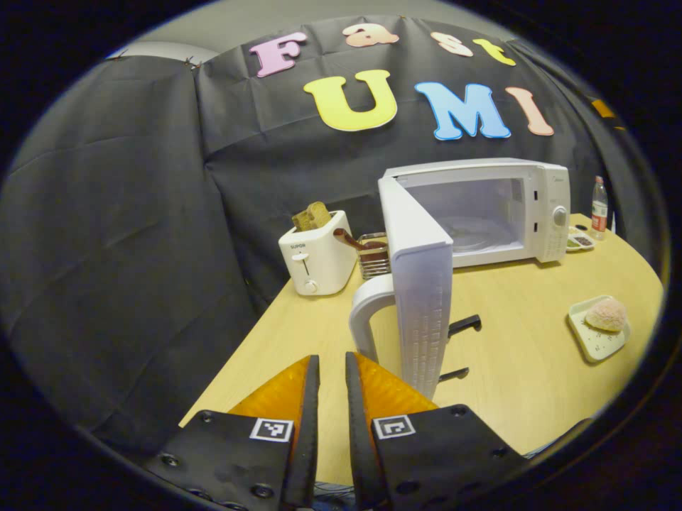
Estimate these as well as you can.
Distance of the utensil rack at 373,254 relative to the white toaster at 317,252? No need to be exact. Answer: 13 cm
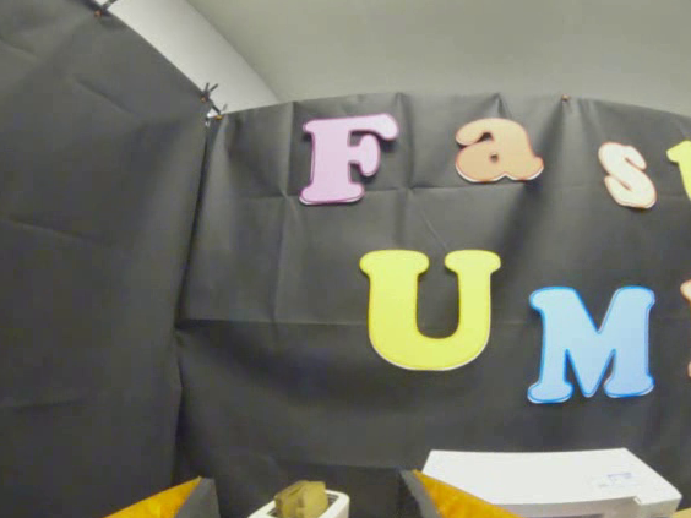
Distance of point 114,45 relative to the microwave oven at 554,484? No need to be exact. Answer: 149 cm
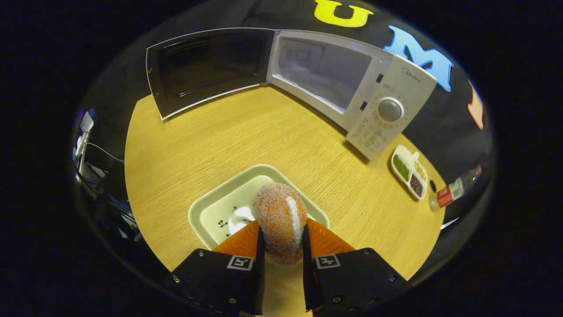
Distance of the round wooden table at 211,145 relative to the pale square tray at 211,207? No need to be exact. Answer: 12 cm
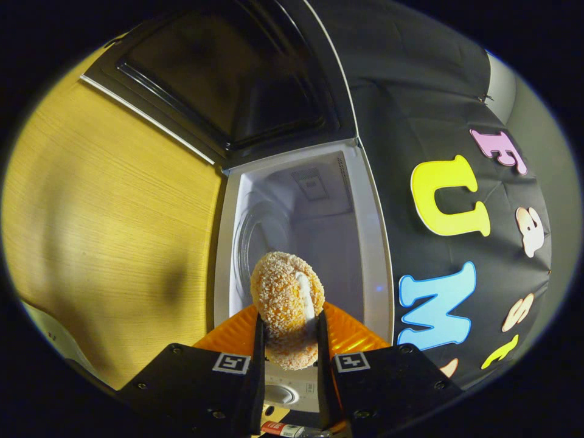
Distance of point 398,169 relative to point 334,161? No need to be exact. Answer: 41 cm
